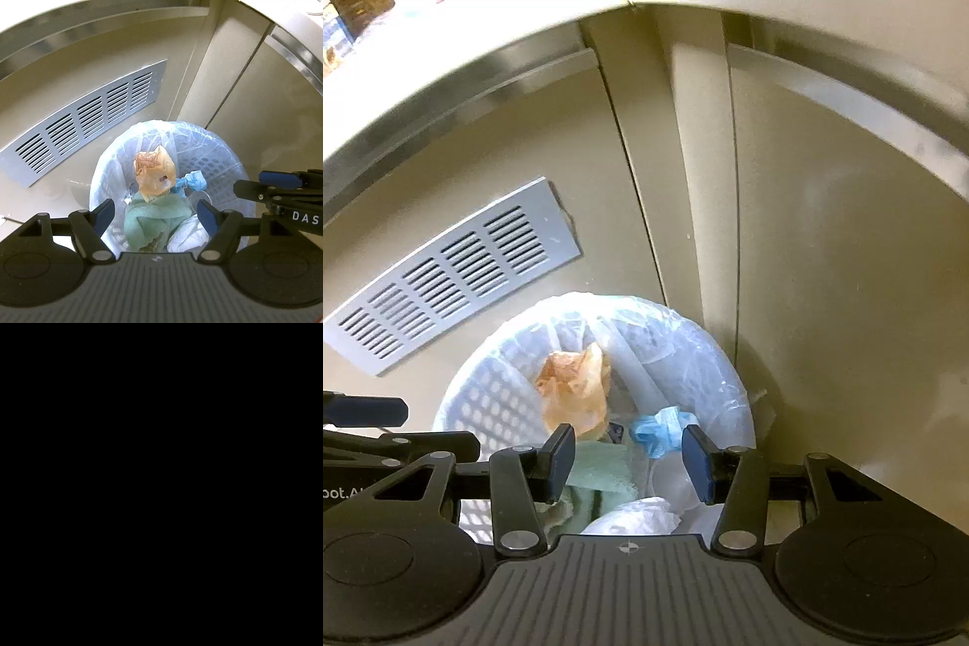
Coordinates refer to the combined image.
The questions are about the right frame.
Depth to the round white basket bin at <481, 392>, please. 29.3 cm
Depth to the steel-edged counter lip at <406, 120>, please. 15.2 cm
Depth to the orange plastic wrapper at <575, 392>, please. 29.5 cm
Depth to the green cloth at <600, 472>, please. 28.0 cm
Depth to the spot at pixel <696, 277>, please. 39.1 cm
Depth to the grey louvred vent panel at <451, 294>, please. 26.4 cm
